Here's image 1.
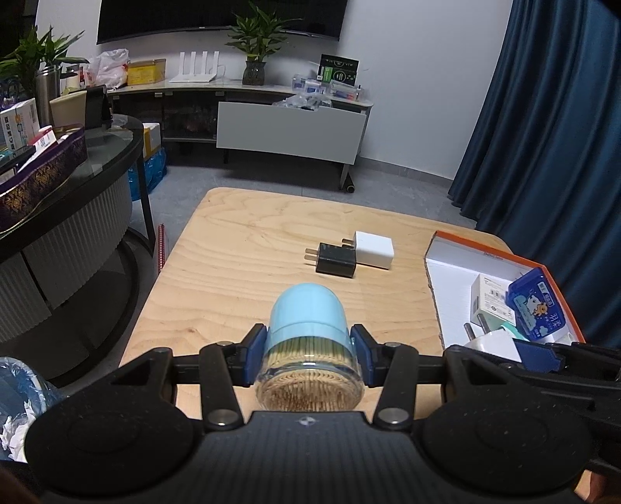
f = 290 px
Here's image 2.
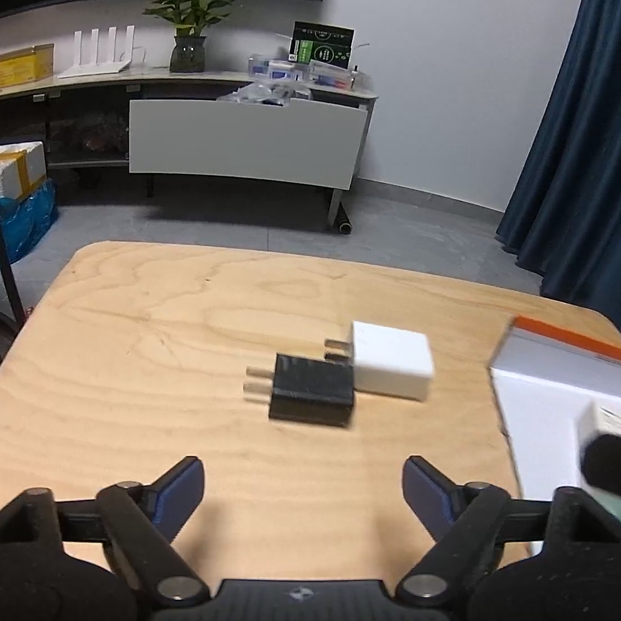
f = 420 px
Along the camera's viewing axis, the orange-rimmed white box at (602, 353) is twenty-six centimetres out.
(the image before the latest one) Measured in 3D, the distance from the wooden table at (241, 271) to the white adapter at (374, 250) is sixteen centimetres.
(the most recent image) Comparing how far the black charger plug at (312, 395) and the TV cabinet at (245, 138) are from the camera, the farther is the TV cabinet.
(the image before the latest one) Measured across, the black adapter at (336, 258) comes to three centimetres.
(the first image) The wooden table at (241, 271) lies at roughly thirty-one centimetres from the camera.
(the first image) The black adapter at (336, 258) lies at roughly thirty-two centimetres from the camera.
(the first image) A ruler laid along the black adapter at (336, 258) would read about six centimetres.
